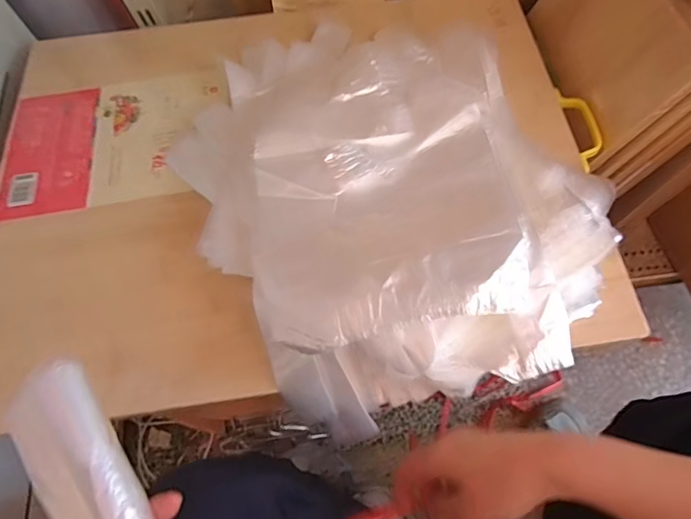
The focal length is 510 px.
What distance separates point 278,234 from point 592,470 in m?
0.32

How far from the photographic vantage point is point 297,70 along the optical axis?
59.3cm

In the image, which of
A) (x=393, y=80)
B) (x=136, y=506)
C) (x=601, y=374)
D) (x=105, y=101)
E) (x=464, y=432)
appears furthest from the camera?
(x=601, y=374)

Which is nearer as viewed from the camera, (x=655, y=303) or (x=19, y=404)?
(x=19, y=404)

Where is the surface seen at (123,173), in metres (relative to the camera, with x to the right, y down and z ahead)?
(-0.252, -0.100, 0.604)

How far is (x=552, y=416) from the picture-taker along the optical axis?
0.76 m

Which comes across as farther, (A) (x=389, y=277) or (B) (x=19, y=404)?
(A) (x=389, y=277)

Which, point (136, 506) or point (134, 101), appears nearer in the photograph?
point (136, 506)

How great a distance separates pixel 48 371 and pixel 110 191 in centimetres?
31.0

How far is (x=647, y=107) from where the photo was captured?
1.758 ft

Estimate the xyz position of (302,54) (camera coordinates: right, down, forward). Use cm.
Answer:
(-5.1, -24.9, 60.7)

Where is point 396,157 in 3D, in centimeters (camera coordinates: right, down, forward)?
(5.1, -10.0, 49.0)

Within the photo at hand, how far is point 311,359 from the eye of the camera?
1.518 feet

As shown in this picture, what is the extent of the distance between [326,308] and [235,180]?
197 millimetres

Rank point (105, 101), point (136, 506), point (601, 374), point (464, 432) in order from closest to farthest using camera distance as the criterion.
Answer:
1. point (136, 506)
2. point (464, 432)
3. point (105, 101)
4. point (601, 374)

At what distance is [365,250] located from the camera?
1.397ft

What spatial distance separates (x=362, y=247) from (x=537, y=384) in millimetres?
546

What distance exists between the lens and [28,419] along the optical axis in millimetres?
336

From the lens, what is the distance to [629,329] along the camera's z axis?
1.563ft

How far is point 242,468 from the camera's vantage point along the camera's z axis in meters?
0.46

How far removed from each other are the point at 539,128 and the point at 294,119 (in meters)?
0.28

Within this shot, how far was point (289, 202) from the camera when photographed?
0.49 metres

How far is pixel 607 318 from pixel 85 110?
64.5 cm
